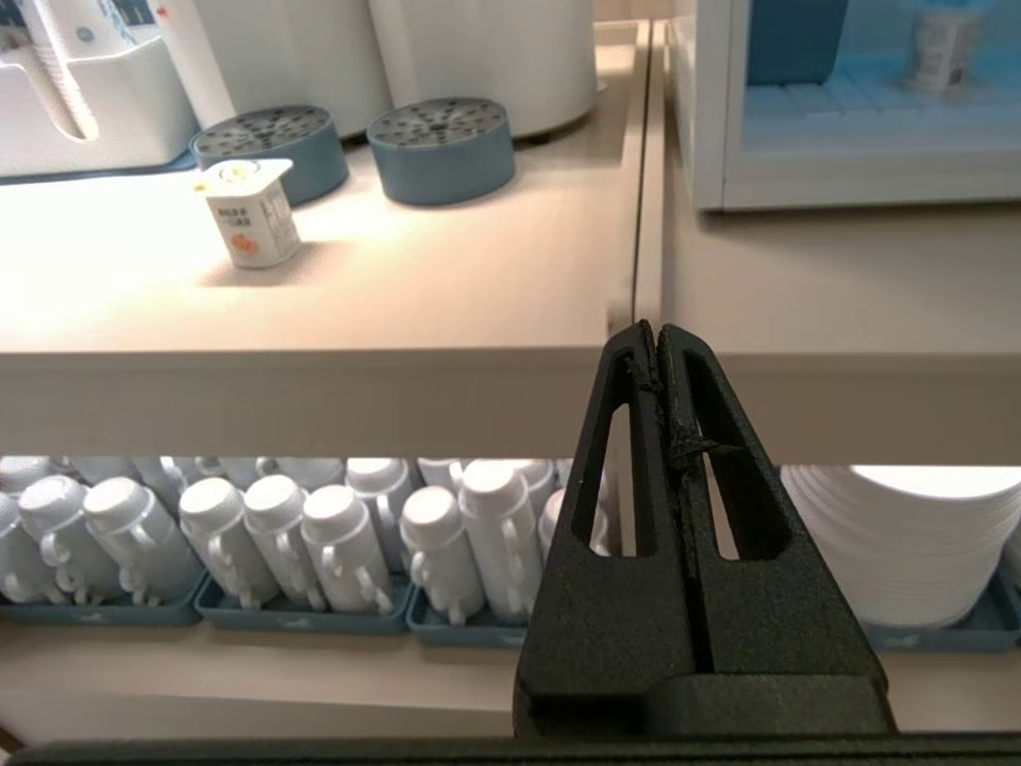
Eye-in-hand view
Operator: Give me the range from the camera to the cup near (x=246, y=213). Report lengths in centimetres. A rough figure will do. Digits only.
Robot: 48
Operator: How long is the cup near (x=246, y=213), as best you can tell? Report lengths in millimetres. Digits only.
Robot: 79
